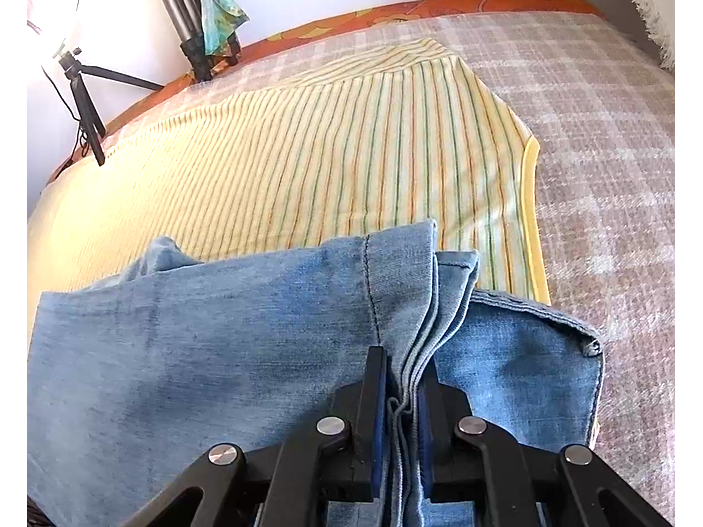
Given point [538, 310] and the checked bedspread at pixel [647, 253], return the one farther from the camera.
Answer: the checked bedspread at pixel [647, 253]
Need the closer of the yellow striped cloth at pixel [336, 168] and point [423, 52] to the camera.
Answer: the yellow striped cloth at pixel [336, 168]
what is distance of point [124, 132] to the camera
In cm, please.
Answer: around 42.2 centimeters
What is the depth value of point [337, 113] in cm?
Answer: around 26.1 centimeters
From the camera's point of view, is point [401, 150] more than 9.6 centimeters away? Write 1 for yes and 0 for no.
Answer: 1
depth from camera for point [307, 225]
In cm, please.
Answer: around 21.8 centimeters
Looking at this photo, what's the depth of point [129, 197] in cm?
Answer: around 32.4 centimeters
